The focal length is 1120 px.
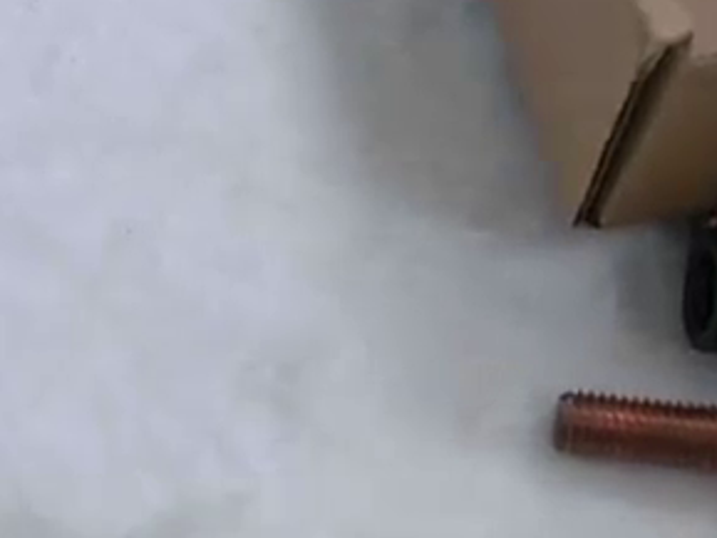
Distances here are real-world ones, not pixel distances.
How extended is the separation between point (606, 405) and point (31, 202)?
10.1 centimetres

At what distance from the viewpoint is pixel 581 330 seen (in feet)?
0.594

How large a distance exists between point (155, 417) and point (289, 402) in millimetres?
22

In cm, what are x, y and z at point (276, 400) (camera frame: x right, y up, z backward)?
(-1.3, -2.1, -17.6)

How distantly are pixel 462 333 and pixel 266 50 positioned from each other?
65 millimetres

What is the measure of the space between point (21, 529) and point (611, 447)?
9.0 centimetres

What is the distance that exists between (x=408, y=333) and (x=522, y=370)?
0.019 metres

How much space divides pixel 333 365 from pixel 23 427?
0.167 ft

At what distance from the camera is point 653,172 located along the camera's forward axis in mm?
174

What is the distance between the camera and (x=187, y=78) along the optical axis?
0.668ft

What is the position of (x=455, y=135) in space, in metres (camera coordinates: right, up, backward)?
(0.016, 0.023, -0.197)

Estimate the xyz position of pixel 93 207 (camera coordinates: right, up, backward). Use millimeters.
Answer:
(-46, 11, -192)

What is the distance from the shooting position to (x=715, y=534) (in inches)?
6.57

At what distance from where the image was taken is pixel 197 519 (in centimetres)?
16.7

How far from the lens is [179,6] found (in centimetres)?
21.1

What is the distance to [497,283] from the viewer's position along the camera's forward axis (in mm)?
185

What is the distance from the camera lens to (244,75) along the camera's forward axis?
204mm

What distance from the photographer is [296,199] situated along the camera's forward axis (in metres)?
0.192
